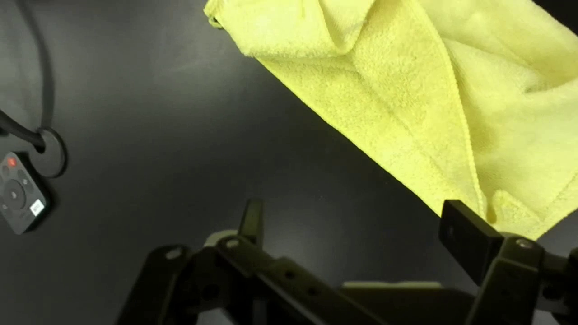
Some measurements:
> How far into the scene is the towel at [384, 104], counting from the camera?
239 mm
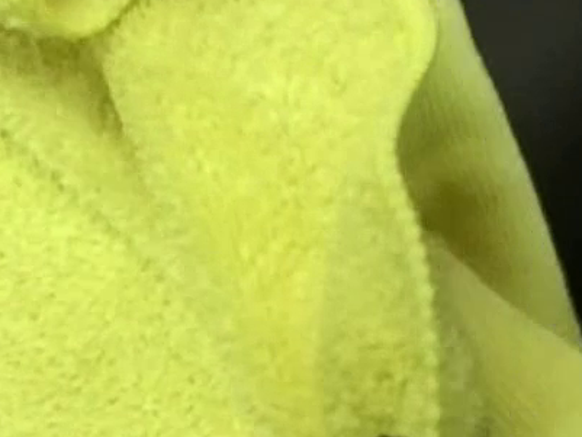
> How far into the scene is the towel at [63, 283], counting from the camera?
208 mm
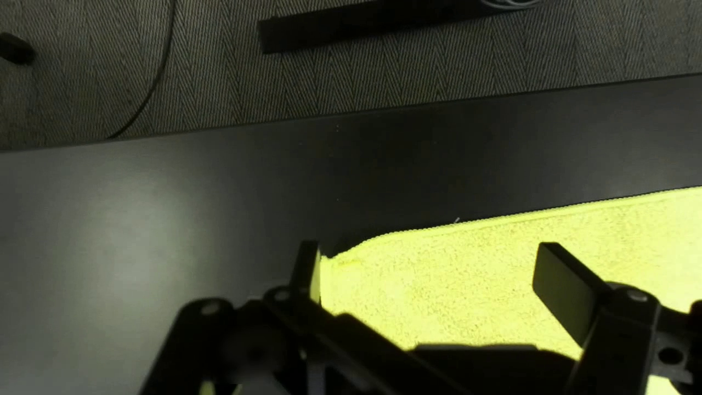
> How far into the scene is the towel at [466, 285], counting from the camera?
274 mm
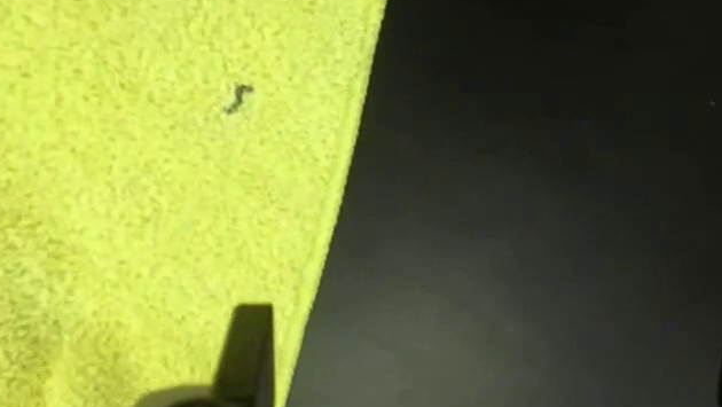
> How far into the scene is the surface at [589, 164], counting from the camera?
236 mm
